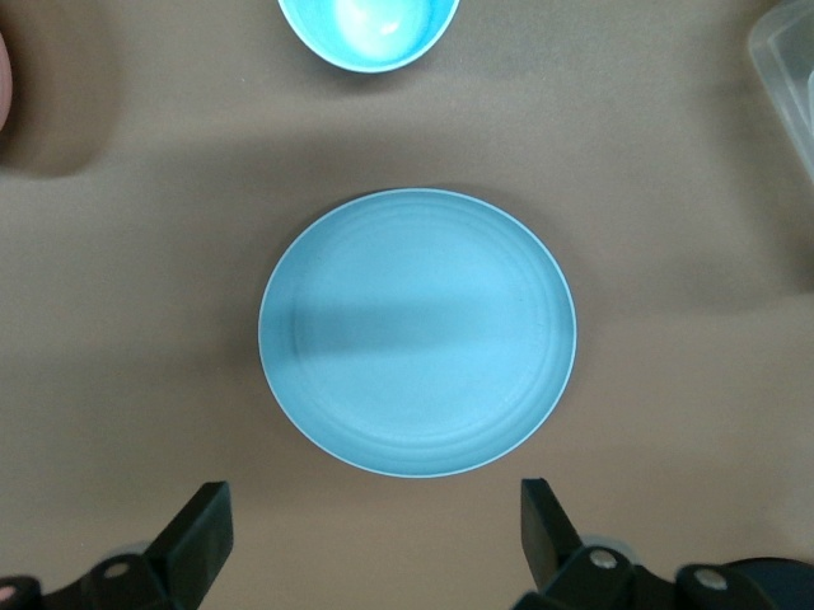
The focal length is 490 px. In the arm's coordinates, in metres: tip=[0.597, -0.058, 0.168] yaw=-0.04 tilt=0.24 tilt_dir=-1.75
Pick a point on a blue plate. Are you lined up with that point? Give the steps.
Blue plate: pixel (420, 320)
Where the gripper would land: (399, 309)
Offset right in the image: about 0.013 m
Offset up in the image: about -0.007 m
Image right, in the arm's axes = (cos(yaw), sin(yaw)) = (cos(-0.04), sin(-0.04)) = (0.999, -0.040)
Image up, in the arm's axes = (-sin(yaw), cos(yaw)) = (0.040, 0.999)
Move = offset right * image right + offset up * image up = 0.013 * (0.999, -0.040) + (-0.007) * (0.040, 0.999) = (0.013, -0.008) m
Goal = tip + move = (0.597, -0.058) + (0.013, -0.008) = (0.610, -0.066) m
Length of the move = sqrt(0.013^2 + (-0.008)^2) = 0.015 m
Lined up (within 0.02 m)? 0.015 < 0.02, so yes
